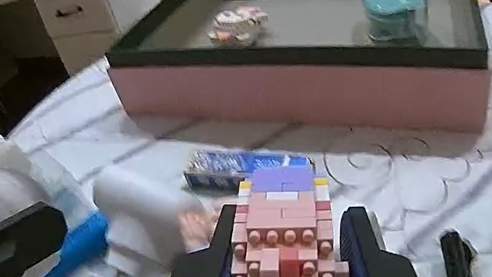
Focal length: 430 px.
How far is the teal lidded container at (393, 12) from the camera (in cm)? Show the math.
Physical size ≈ 5.3 cm
Opposite edges: (365, 13), (427, 13)
Size in the image = 427 − 365 = 62 px
Depth = focal length × physical size / size in the image = 430 × 5.3 / 62 = 36.8 cm
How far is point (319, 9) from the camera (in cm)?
43.9
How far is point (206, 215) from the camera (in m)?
0.20
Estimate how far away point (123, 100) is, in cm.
34.2
